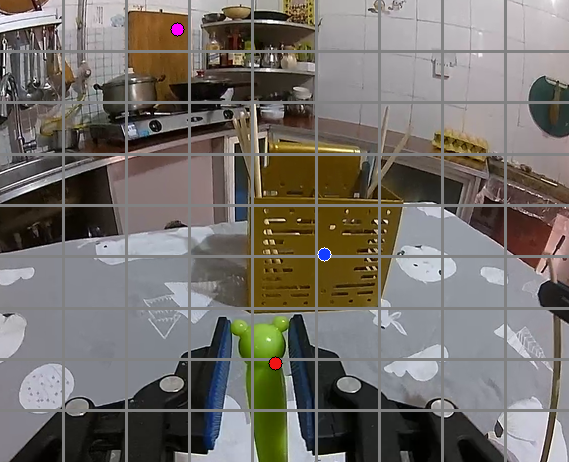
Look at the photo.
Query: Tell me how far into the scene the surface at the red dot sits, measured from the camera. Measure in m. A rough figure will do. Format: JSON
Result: {"result_m": 0.10}
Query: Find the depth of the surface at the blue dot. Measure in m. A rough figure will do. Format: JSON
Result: {"result_m": 0.31}
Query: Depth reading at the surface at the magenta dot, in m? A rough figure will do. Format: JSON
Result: {"result_m": 1.49}
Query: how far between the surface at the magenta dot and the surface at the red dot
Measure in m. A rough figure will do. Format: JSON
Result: {"result_m": 1.96}
